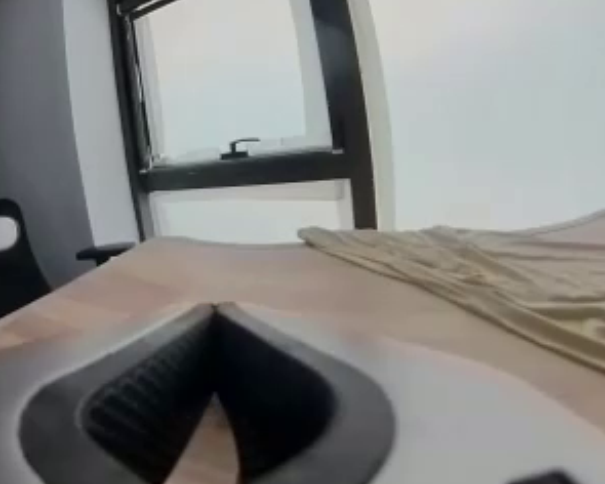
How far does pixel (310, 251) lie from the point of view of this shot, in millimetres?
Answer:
781
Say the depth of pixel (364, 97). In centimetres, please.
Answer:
90.6
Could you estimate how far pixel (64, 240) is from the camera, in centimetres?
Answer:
103.3
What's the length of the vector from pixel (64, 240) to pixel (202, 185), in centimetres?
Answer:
62.5
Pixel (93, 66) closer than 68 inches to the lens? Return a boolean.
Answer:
true
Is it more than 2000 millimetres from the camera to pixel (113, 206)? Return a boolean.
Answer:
false
